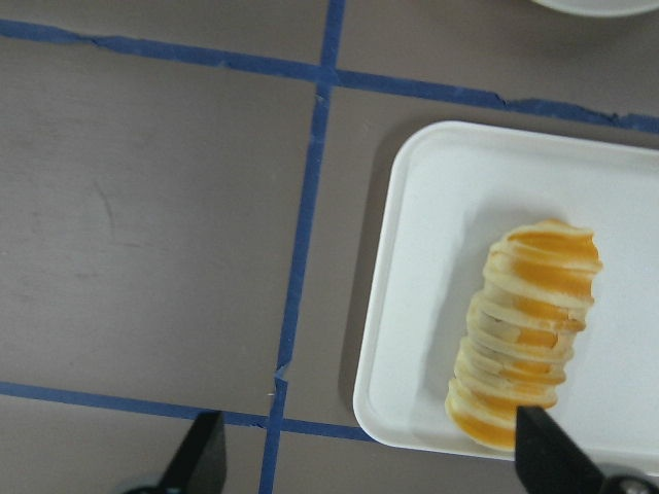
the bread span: 14.5 centimeters
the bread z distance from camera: 27.9 centimeters
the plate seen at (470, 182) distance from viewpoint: 30.1 centimeters
